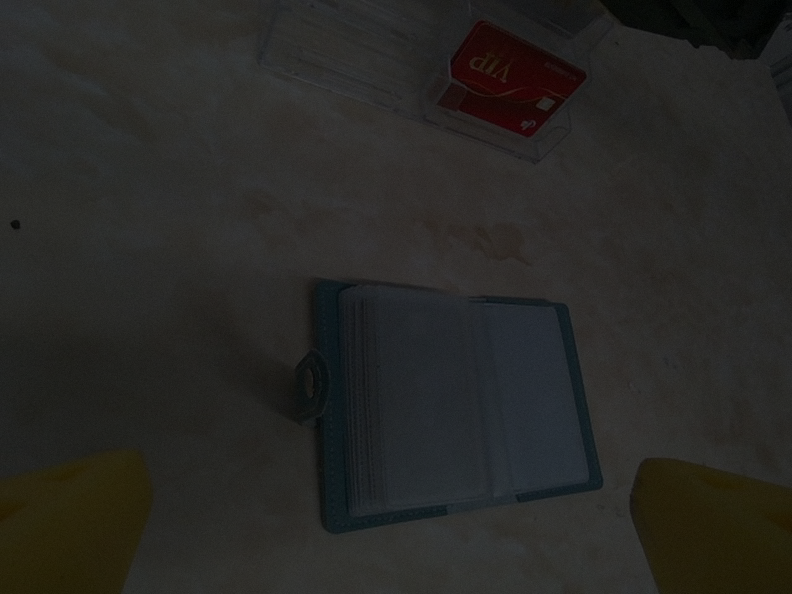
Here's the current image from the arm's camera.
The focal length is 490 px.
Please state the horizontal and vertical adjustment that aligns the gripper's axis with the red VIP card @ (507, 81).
Right 2.7in, up 2.5in

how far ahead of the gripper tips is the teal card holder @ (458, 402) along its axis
Around 4.5in

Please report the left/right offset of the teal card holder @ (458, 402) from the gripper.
Right 1.2in

